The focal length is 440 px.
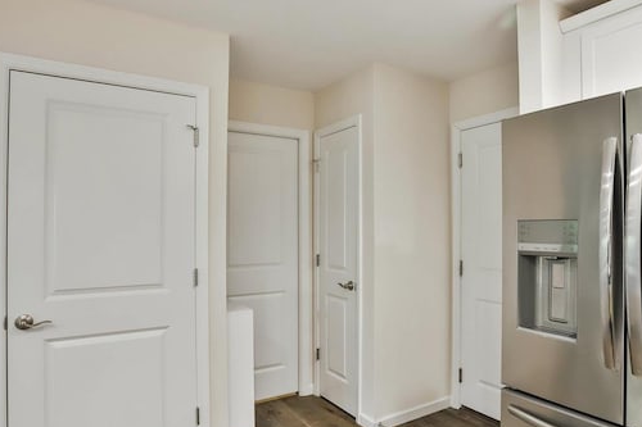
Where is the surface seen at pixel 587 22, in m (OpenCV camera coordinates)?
(1.20, -0.86, 1.92)

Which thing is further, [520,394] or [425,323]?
[425,323]

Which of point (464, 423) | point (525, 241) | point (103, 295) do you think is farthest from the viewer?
point (464, 423)

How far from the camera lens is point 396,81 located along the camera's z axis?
3006 mm

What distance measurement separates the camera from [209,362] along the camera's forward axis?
2464mm

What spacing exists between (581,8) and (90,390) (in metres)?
3.02

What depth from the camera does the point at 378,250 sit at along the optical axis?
114 inches

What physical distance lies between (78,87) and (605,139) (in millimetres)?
2266

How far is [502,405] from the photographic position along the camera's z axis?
5.61 ft

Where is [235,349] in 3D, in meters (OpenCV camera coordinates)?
(-0.49, 0.79, 2.58)

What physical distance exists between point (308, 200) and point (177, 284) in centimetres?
146

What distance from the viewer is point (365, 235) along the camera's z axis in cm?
299

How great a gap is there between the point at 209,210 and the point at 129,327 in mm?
719

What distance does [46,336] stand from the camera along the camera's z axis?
83.3 inches

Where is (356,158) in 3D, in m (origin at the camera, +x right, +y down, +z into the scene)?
(0.25, -0.38, 3.08)

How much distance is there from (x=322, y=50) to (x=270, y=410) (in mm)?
2555

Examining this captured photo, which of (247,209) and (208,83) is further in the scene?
(247,209)

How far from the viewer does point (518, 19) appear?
2104 mm

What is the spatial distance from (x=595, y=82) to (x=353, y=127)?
1573mm

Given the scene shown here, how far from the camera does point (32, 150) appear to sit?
211 centimetres

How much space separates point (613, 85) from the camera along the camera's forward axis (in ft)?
5.91

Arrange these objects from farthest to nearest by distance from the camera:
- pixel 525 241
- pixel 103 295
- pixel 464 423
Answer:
pixel 464 423
pixel 103 295
pixel 525 241
